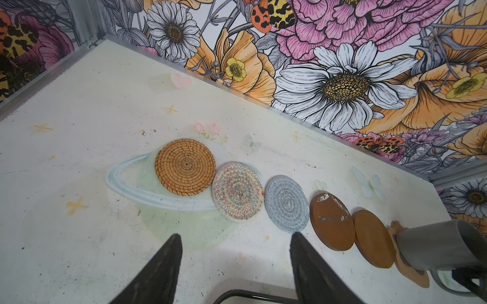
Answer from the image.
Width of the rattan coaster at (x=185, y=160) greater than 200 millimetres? No.
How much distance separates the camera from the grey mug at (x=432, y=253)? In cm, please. Its depth is about 35 centimetres.
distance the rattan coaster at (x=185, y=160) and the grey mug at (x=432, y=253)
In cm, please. The distance is about 53 centimetres.
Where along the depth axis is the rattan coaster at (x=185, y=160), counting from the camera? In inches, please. Around 13 inches.
